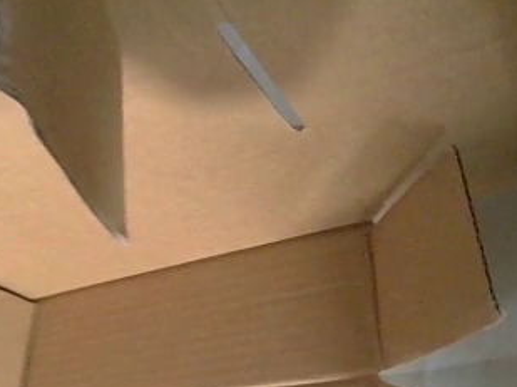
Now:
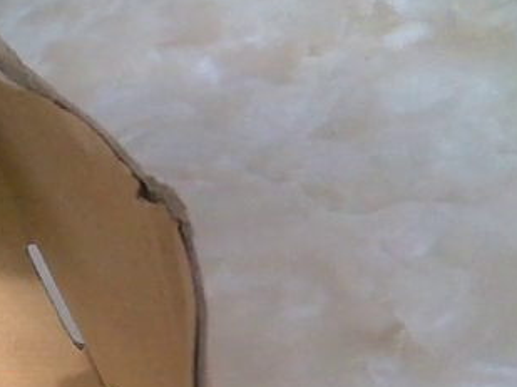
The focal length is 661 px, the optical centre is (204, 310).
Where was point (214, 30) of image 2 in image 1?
out of view
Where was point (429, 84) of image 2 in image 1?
out of view
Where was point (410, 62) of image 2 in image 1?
out of view
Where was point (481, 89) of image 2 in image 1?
out of view
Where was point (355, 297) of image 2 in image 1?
out of view
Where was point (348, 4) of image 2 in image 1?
out of view
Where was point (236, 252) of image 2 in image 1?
out of view
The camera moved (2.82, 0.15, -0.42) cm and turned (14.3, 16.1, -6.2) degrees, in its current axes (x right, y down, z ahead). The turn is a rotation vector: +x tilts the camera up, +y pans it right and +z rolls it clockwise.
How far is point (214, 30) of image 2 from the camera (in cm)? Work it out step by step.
Match in image 1: out of view, so can't triangulate
Depth by eye ≈ 28.5 cm
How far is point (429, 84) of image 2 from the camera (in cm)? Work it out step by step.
Match in image 1: out of view, so can't triangulate
Depth by eye ≈ 24.4 cm
